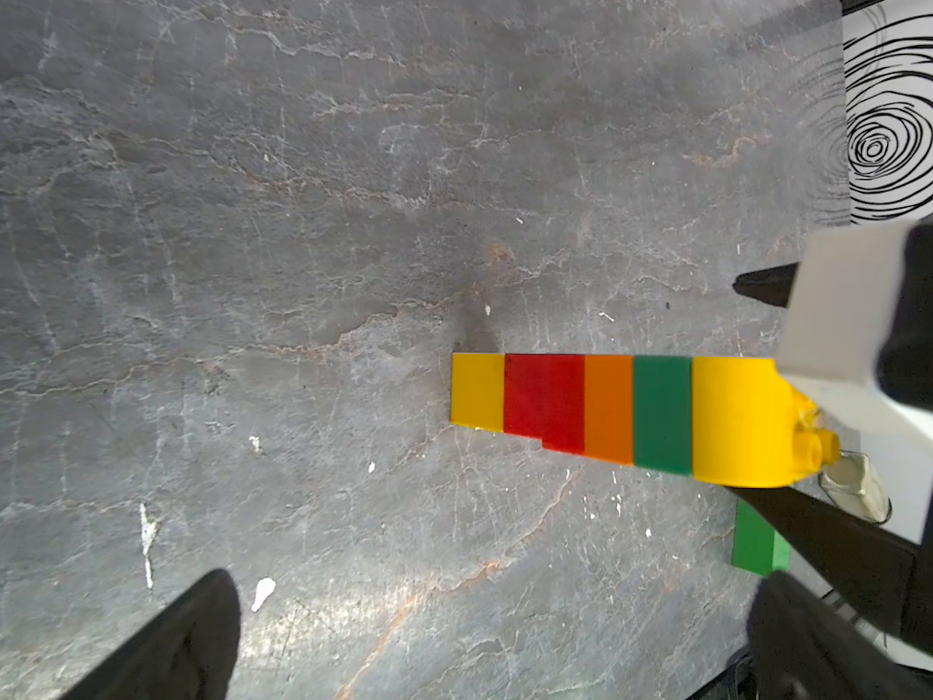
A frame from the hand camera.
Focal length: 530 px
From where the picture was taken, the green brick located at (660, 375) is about 15.5 cm away.
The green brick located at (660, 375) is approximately 1.7 cm in width.
